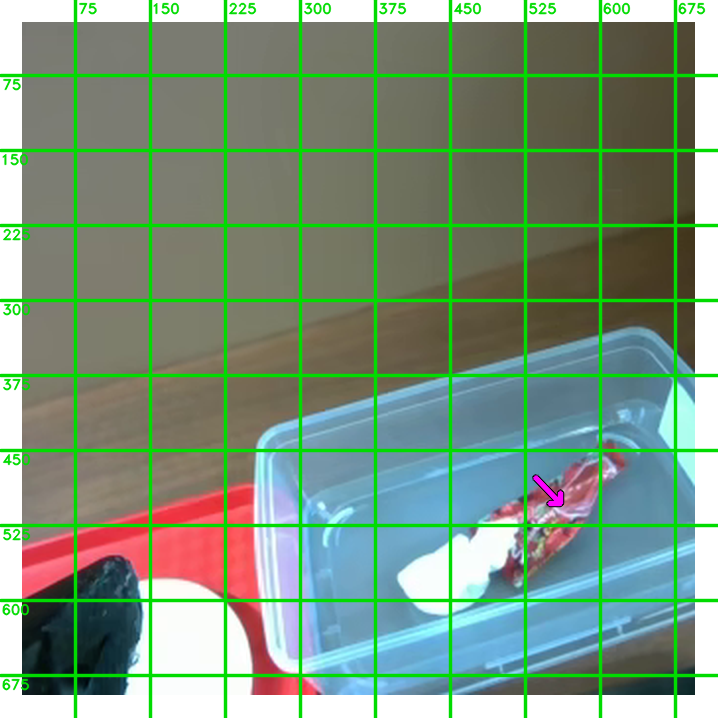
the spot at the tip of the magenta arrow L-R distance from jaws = right 85 millimeters
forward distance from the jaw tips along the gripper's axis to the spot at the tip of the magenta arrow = 322 millimeters
